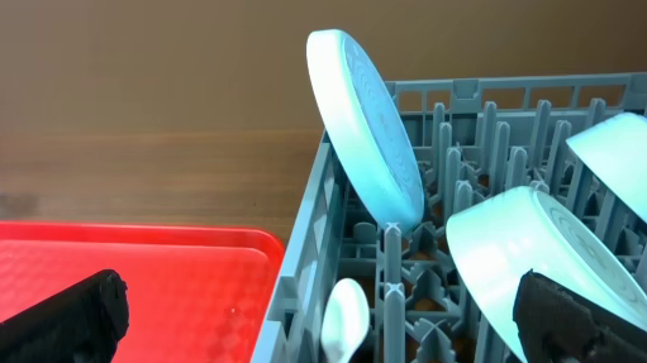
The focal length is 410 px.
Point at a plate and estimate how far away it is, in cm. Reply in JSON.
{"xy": [361, 130], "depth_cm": 26.6}
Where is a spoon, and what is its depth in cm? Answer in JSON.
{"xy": [343, 319], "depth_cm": 25.8}
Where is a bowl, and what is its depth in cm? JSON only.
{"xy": [552, 256], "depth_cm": 18.7}
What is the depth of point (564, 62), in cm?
52.9
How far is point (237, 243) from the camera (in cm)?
39.5
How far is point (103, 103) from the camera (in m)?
0.667
